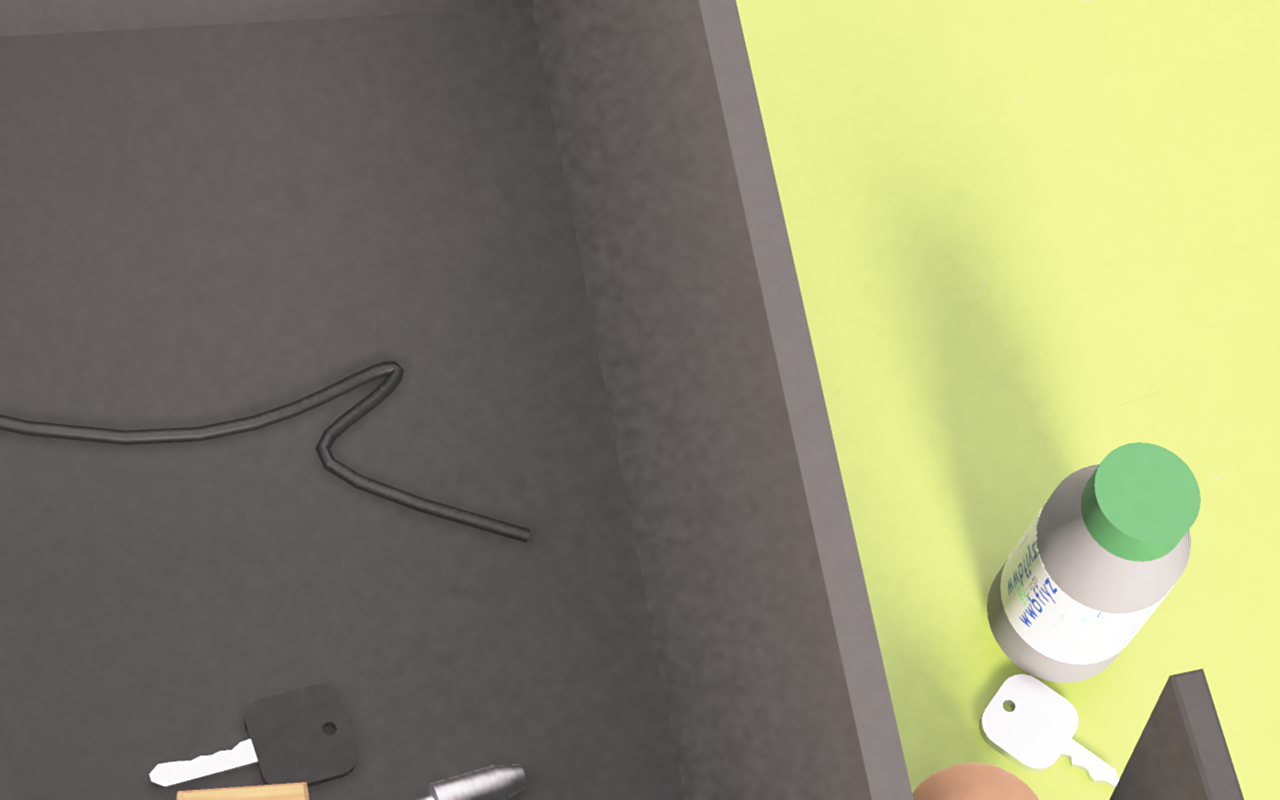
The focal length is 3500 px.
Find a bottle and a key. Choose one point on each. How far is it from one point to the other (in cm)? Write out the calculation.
Bottle: pixel (1095, 563), depth ≈ 95.8 cm
Key: pixel (280, 743), depth ≈ 95.8 cm
Difference across the image ≈ 22.8 cm
Depth difference = 95.8 - 95.8 = 0.0 cm
Straight-line distance = √(difference across the image² + depth difference²) = √(22.8² + 0.0²) = 22.8 cm
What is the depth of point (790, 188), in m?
1.07
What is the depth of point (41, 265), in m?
1.01
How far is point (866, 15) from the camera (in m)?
1.11
